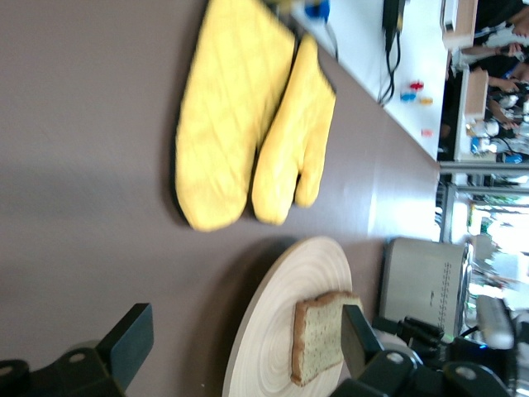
Q: Give the pixel coordinates of the plate. Write "can't see it" for anything that's not in the picture.
A: (278, 332)
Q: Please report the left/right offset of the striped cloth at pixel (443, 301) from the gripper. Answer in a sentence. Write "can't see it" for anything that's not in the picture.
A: can't see it
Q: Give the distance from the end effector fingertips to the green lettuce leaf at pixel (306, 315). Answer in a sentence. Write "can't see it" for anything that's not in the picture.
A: can't see it
